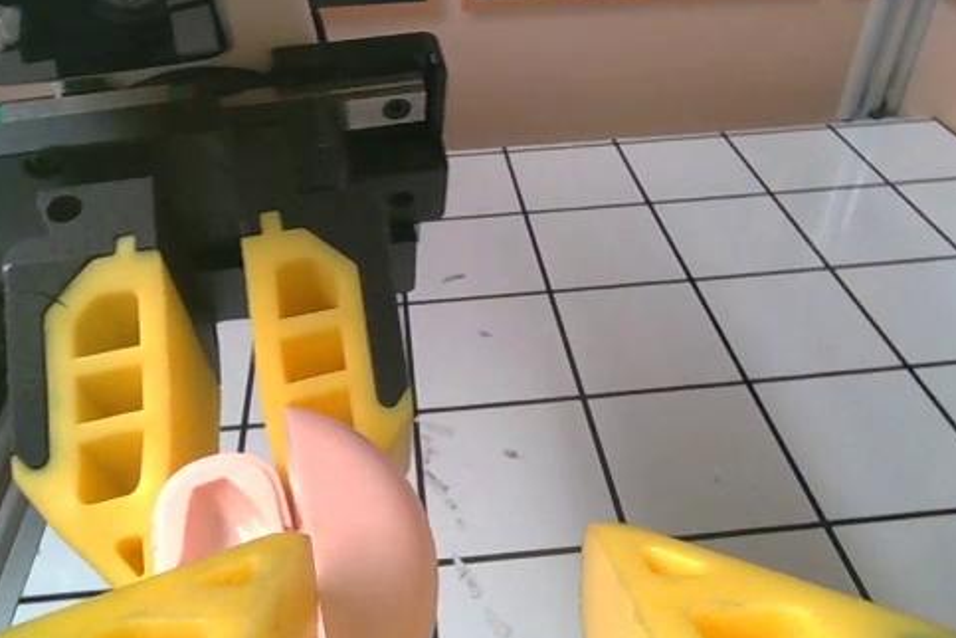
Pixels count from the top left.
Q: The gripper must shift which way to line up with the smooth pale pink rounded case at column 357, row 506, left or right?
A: left
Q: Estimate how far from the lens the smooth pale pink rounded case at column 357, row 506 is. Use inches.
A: 4.0
